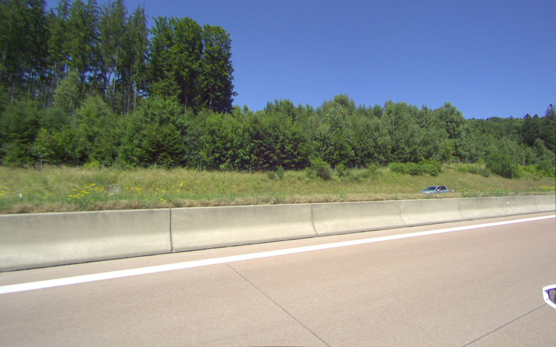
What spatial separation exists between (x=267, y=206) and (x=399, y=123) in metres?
66.1

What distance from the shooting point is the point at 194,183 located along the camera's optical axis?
29.3 metres

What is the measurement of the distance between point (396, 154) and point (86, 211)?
66.7m

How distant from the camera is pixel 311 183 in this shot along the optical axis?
36.4m

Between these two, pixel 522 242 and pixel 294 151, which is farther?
pixel 294 151

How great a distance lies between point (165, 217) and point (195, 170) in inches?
1155

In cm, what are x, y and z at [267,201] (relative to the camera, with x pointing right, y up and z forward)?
(-32, -62, 702)

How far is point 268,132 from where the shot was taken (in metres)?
42.7

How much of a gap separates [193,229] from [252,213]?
139cm

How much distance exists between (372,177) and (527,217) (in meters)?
33.1

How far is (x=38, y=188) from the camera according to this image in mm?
21860

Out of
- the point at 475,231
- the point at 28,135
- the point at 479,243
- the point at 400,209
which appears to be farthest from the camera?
the point at 28,135

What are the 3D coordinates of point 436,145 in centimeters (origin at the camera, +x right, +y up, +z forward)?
(3613, 657, 6570)

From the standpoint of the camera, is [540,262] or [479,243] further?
[479,243]

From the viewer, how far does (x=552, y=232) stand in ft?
27.2

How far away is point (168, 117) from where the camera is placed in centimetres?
4169

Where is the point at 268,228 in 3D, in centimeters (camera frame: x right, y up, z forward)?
(-27, -119, 672)

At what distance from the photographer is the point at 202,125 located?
137 ft

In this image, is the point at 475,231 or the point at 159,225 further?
the point at 475,231

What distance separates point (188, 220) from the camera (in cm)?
589

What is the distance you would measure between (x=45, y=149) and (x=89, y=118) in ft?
20.4

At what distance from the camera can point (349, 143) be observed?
162 ft

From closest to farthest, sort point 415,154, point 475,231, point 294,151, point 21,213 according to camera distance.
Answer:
point 21,213
point 475,231
point 294,151
point 415,154
